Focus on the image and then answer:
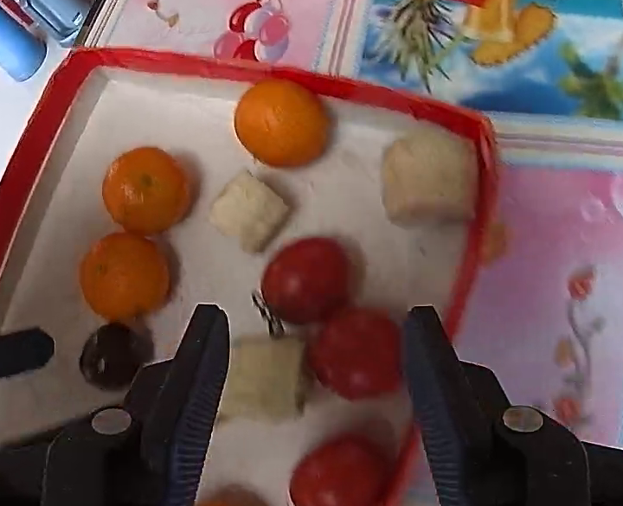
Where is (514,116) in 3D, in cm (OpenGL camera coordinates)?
(8.3, 5.4, -20.0)

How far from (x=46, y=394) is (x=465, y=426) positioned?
204 millimetres

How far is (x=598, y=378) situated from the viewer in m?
0.167

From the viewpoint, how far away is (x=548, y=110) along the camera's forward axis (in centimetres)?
19.6

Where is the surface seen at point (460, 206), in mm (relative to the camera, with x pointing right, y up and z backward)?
(48, 14, -166)

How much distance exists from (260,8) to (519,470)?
0.820 feet

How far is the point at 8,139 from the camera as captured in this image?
4.583 ft

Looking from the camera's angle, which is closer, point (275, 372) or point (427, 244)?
point (275, 372)

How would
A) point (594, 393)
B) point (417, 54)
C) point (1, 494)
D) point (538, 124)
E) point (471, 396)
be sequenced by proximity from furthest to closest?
point (417, 54) → point (538, 124) → point (594, 393) → point (471, 396) → point (1, 494)

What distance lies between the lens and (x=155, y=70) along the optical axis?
228 mm

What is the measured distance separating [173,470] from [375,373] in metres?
0.099

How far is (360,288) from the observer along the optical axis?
0.647ft

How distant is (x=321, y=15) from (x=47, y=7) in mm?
1404

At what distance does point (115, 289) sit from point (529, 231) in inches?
6.14

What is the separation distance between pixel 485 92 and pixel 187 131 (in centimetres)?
13.3

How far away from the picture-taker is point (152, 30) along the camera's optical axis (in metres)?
0.264

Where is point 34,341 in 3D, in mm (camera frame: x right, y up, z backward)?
(-110, -38, -192)

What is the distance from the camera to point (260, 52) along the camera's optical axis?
24.6 cm

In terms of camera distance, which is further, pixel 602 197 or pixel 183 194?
pixel 183 194

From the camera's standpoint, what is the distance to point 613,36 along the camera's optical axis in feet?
0.638

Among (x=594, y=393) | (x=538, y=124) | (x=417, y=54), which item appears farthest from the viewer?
(x=417, y=54)

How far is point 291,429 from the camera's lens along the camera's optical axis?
18.9 centimetres
